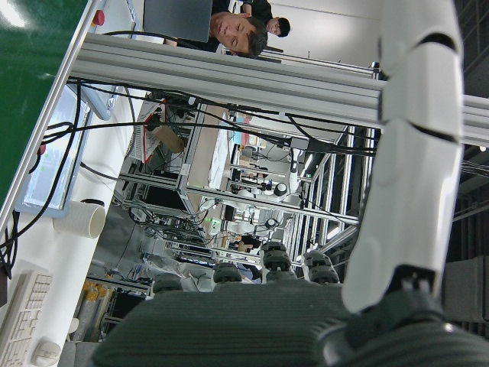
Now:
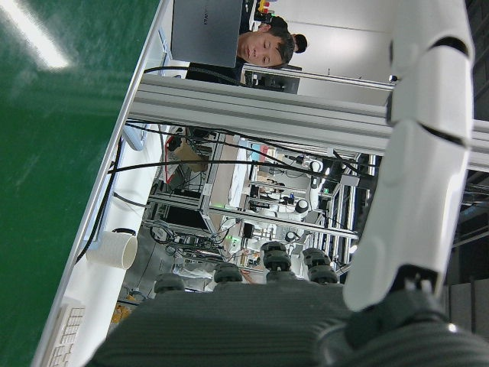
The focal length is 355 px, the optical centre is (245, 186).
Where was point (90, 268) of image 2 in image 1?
[58, 238]
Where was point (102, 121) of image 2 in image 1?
[41, 66]
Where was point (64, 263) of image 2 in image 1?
[1, 199]
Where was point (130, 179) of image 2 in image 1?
[100, 151]
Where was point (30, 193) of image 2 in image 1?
out of view
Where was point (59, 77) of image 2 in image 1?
out of view
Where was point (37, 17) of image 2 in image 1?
out of view
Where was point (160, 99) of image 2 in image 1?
[115, 60]
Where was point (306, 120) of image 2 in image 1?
[258, 83]
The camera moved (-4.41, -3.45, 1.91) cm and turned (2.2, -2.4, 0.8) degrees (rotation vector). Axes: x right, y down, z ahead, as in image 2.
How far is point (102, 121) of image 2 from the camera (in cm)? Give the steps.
Match in image 1: (41, 66)
Lens distortion: small
Without the rotation = (41, 66) rotated by (-2.2, 2.4, -0.8) degrees = (61, 86)
Disparity in x = 61 − 102 = -41 px
Pixels from centre = 61 − 245 = -184 px
Depth = (focal length × move right − pixels from centre × move ahead) ÷ disparity = (355 × (-4.41) − (-184) × 1.91) ÷ (-41) = (-1565.55 − (-351.44)) ÷ (-41) = -1214.11 ÷ (-41) = 29.6 cm
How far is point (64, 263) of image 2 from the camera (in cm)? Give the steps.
Match in image 1: (1, 199)
Lens distortion: small
Without the rotation = (1, 199) rotated by (-2.2, 2.4, -0.8) degrees = (22, 215)
Disparity in y = 215 − 263 = -48 px
Pixels from centre = 215 − 186 = 29 px
Depth = (focal length × move down − pixels from centre × move ahead) ÷ disparity = (355 × (-3.45) − 29 × 1.91) ÷ (-48) = (-1224.75 − 55.39) ÷ (-48) = -1280.14 ÷ (-48) = 26.7 cm
